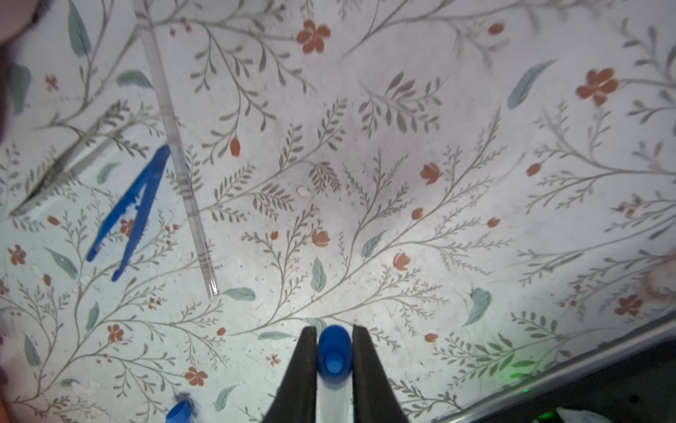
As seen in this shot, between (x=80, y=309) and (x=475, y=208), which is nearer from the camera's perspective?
(x=475, y=208)

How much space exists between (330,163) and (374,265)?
0.233 feet

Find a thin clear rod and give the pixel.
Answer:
(179, 157)

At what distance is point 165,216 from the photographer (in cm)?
17.0

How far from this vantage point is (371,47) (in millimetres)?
139

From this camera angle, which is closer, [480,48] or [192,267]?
[480,48]

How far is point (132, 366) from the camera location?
0.20 m

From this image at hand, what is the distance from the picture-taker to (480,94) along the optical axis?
138 mm

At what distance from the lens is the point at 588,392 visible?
0.16 m

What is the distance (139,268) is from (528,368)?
291mm

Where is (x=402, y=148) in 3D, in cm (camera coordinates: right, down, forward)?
(4.2, -3.3, 14.7)

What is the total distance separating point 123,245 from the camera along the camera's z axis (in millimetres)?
178

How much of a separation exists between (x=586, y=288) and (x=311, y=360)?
0.18 m

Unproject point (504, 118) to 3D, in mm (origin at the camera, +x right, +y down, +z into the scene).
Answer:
(99, -48, 139)

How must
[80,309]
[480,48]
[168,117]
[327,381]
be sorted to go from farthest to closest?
[80,309]
[168,117]
[480,48]
[327,381]

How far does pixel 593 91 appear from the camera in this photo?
132mm

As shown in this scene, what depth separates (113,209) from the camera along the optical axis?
0.17m

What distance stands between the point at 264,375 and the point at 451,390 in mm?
141
